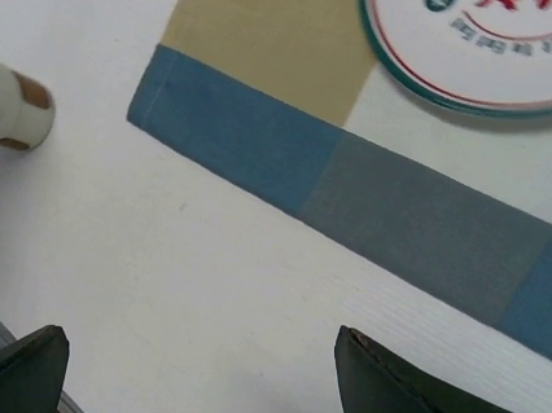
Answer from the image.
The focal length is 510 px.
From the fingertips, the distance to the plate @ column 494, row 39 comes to 0.268 meters.
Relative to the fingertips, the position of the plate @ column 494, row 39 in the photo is higher.
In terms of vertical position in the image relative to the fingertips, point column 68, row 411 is further down.
